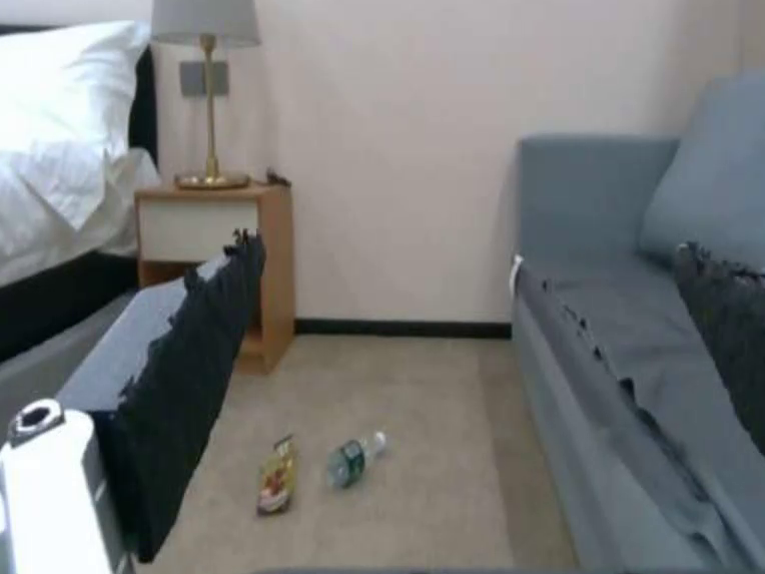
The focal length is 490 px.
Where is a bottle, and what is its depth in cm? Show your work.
Pixel: (349, 459)
Edges: (327, 477), (385, 438)
Size in the image = sqrt((385 - 327)^2 + (477 - 438)^2) = 70 px
Real size ≈ 16.5 cm
Depth = focal length * real size / size in the image = 490 * 16.5 / 70 = 115.5 cm
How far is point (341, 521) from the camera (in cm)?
97.5
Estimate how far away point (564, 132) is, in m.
1.725
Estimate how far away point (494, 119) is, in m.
1.728
